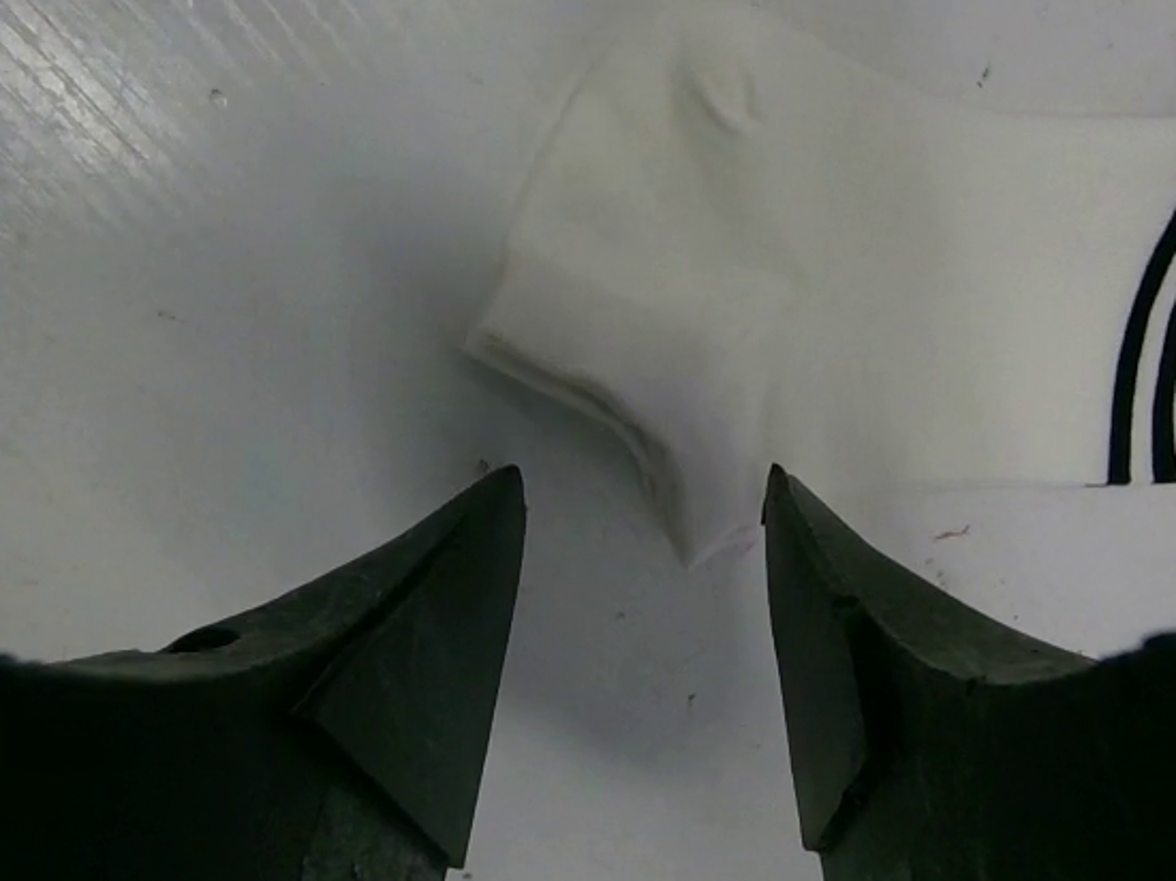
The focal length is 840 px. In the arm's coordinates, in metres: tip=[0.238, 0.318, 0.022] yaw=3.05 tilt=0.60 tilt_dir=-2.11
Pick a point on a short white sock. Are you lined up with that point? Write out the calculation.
Short white sock: at (837, 274)
Spot straight below the gripper: (627, 466)
Gap right in the picture ≈ 0.042 m
Gap up in the picture ≈ 0.035 m
Picture right, in the arm's axes = (cos(yaw), sin(yaw)) = (cos(3.05), sin(3.05)) = (-0.996, 0.091)
Picture up, in the arm's axes = (-sin(yaw), cos(yaw)) = (-0.091, -0.996)
Move = gap right × picture right + gap up × picture up = 0.042 × (-0.996, 0.091) + 0.035 × (-0.091, -0.996) = (-0.045, -0.031) m
Target = tip + move = (0.238, 0.318) + (-0.045, -0.031) = (0.193, 0.287) m
Length of the move = √((-0.045)² + (-0.031)²) = 0.055 m
Lined up (within 0.02 m)? 0.055 ≥ 0.02, so no
